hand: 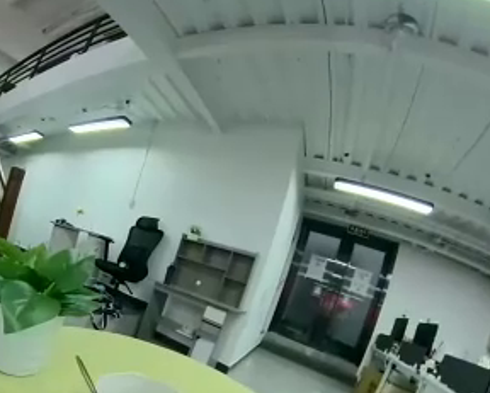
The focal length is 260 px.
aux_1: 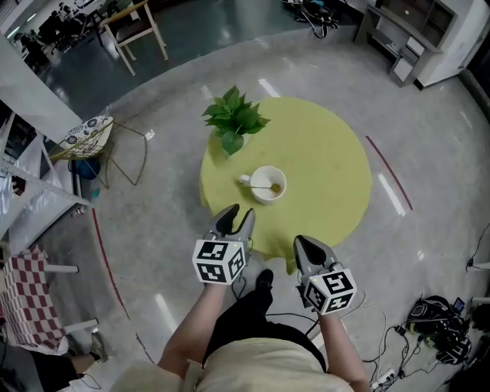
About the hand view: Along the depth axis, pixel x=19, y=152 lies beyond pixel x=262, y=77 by 1.63 m.
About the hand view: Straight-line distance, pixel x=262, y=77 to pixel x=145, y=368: 2.67 m.
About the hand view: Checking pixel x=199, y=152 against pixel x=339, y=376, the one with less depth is pixel x=199, y=152.
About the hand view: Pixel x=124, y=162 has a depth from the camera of 3.47 m.
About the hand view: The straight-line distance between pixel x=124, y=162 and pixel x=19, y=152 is 3.09 m.
